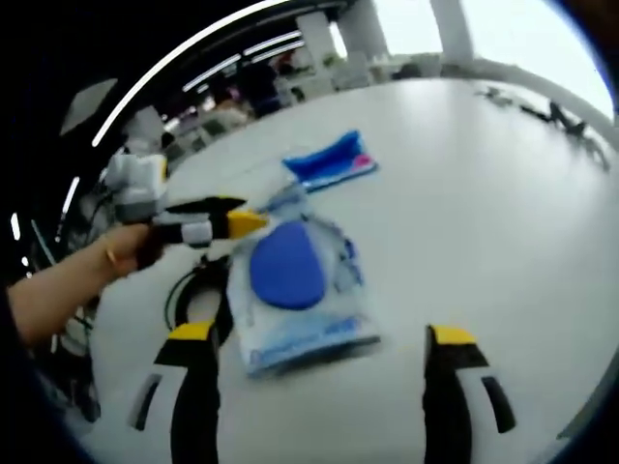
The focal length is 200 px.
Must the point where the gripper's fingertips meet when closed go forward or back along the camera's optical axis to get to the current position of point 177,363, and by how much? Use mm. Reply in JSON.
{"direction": "back", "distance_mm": 69}

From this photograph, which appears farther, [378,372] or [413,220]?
[413,220]

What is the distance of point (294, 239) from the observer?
21.4 cm

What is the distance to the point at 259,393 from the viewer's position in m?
0.127

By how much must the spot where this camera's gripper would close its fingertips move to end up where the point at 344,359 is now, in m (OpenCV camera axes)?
(0.008, 0.036, 0.004)

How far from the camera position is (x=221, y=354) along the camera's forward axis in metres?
0.160

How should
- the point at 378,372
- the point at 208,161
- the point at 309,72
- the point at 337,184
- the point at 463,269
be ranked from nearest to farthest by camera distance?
the point at 378,372 → the point at 463,269 → the point at 337,184 → the point at 208,161 → the point at 309,72

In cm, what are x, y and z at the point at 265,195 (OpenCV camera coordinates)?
(-8.5, -6.5, 32.1)

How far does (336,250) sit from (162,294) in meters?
0.281

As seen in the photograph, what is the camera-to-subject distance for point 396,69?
2.053m

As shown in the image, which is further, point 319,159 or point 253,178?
point 253,178

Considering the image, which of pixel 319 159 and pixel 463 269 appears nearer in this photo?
pixel 463 269

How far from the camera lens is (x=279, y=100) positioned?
210.1 cm

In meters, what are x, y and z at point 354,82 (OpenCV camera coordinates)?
(0.524, -2.214, 2.337)

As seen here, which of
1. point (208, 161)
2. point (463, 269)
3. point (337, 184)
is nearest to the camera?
point (463, 269)

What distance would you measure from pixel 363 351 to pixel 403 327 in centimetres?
3.5

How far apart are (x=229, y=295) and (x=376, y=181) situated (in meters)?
0.222

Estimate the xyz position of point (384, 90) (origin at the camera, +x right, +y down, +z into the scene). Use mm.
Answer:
(264, -580, 639)

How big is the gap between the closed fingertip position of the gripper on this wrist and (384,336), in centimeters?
4.3

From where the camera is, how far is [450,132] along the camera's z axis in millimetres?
295

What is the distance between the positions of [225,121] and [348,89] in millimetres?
1776

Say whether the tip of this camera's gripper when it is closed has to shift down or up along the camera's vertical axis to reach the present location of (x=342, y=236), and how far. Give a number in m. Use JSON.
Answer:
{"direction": "up", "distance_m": 0.055}

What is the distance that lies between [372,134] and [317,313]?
347 mm

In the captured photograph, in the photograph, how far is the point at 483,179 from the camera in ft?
0.651

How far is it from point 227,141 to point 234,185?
1.765 ft

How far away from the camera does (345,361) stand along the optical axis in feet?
0.429

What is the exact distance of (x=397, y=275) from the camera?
16.4cm
